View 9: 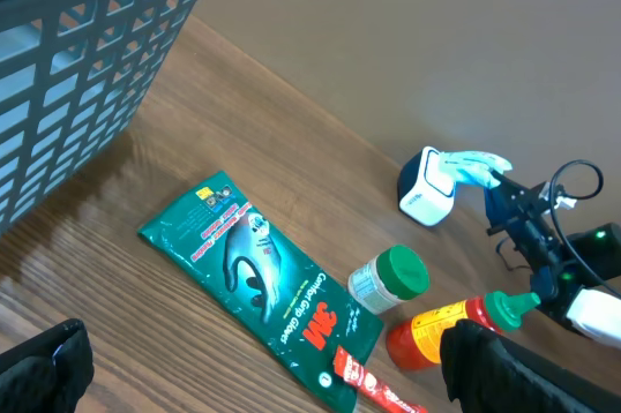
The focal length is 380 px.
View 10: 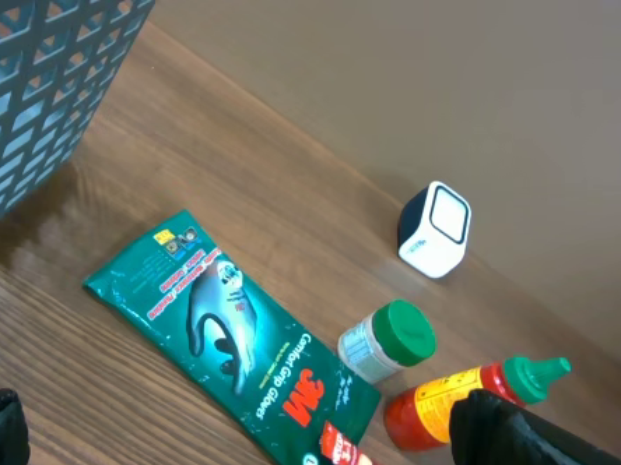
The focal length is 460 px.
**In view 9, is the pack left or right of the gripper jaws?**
left

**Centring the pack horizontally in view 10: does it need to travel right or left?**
right

